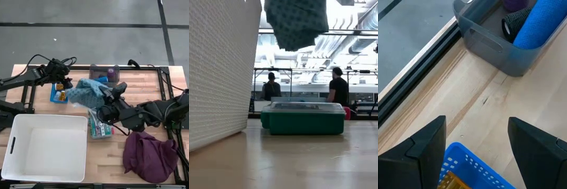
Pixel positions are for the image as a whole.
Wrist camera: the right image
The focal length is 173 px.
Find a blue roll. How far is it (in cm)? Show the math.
Location: (540, 22)
Endpoints: (531, 11), (554, 30)
Apparent size = sqrt((554 - 531)^2 + (30 - 11)^2) = 30 px
True size: about 4.3 cm
Depth = focal length * true size / apparent size = 173 * 4.3 / 30 = 24.8 cm
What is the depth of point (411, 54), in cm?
138.6
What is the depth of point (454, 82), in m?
0.284
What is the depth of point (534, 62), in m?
0.281
